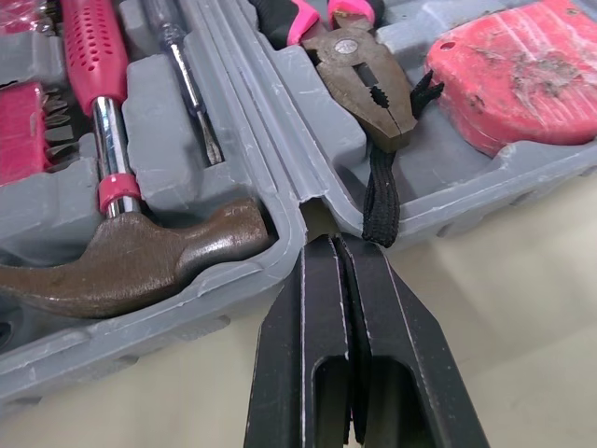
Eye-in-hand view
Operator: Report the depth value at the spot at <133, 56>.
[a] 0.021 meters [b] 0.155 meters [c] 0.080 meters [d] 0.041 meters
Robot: [b]
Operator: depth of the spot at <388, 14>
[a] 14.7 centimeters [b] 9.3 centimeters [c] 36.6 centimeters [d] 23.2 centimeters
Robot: [a]
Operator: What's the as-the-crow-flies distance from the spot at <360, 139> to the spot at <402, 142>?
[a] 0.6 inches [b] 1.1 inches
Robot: [a]
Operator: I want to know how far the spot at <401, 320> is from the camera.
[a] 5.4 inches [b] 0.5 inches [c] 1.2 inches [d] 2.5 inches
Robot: [d]
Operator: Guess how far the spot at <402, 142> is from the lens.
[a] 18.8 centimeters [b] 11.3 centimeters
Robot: [b]
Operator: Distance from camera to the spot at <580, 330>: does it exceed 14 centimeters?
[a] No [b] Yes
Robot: [a]
